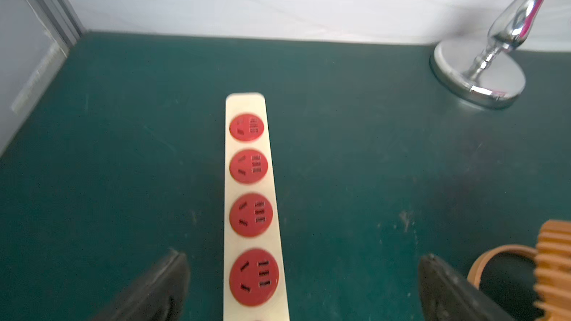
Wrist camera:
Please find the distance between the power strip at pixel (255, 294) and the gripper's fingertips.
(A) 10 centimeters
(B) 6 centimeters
A
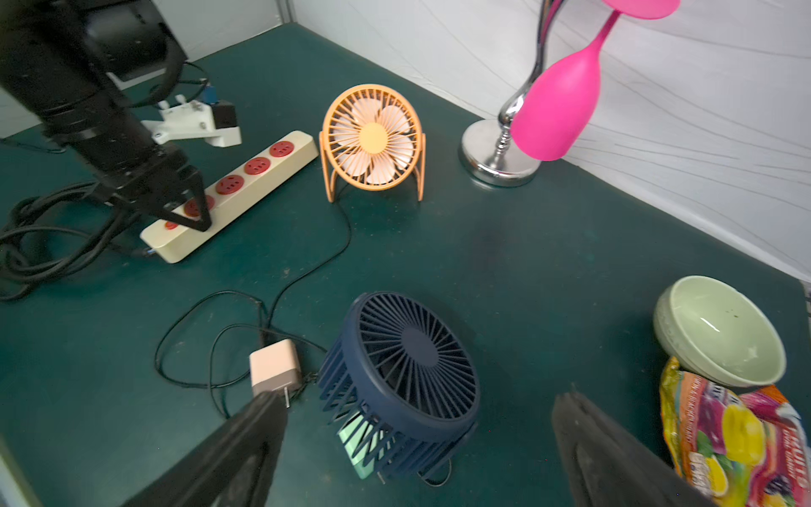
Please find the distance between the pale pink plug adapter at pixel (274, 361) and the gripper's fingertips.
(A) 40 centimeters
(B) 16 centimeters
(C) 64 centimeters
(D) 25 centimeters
D
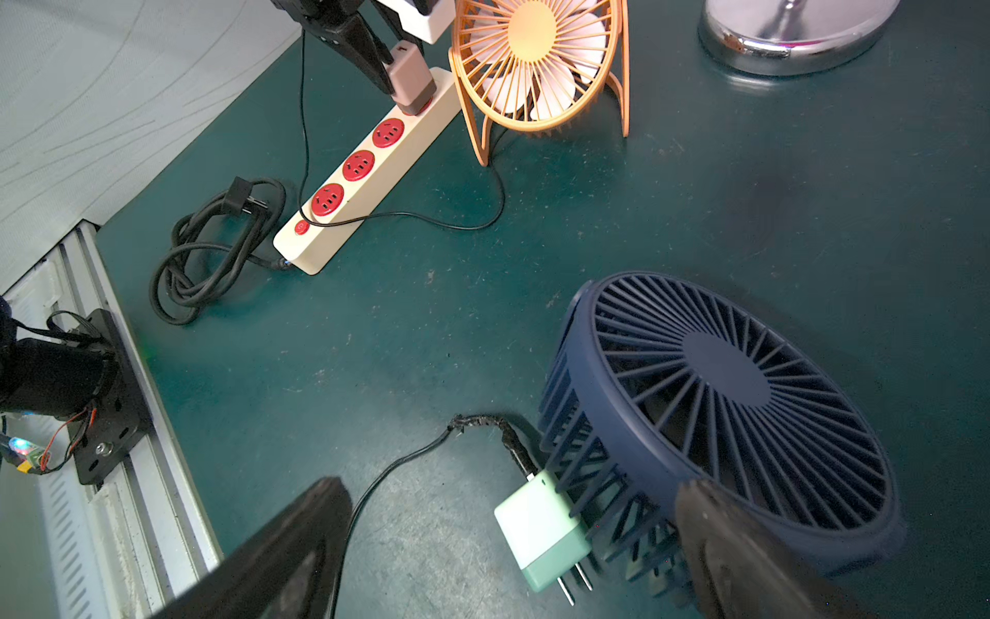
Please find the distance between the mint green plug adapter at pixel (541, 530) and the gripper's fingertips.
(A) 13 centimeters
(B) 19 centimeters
A
